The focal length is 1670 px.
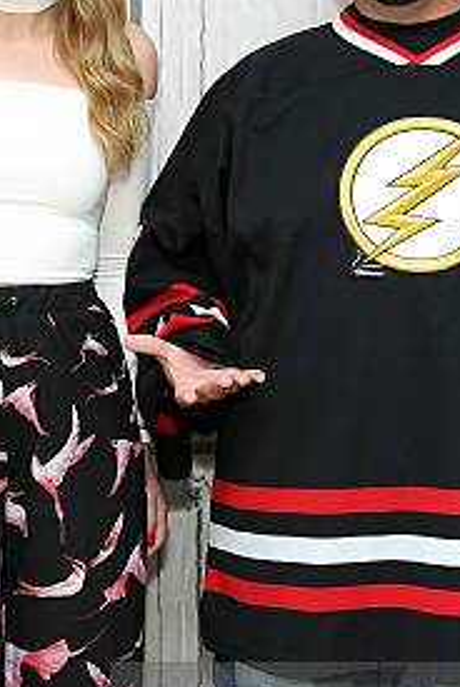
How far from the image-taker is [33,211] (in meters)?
2.09

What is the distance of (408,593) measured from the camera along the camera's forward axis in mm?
2091

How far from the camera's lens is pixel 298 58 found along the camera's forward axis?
2.21m

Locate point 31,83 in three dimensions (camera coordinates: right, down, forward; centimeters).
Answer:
(-25, -32, 211)

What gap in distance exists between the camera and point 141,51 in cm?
222

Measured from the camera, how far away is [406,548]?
6.87 ft

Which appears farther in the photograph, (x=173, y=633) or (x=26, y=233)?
(x=173, y=633)

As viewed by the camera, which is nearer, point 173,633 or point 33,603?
point 33,603

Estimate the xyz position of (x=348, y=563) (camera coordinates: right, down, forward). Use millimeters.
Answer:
(151, 279, 2102)

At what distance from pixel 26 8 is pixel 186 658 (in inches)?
38.2

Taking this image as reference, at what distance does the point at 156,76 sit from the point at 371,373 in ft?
1.68

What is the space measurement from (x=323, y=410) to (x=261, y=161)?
329 millimetres

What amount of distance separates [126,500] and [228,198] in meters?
0.41

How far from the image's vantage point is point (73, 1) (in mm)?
2142

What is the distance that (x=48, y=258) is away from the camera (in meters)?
2.09

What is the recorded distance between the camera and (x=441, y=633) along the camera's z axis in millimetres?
2083

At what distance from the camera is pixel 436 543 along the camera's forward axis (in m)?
2.09

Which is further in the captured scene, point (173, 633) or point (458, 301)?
point (173, 633)

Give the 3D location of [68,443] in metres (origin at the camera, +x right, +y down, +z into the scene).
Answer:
(-0.20, 0.12, 2.05)

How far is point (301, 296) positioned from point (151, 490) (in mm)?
355

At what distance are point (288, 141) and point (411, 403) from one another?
0.37 meters
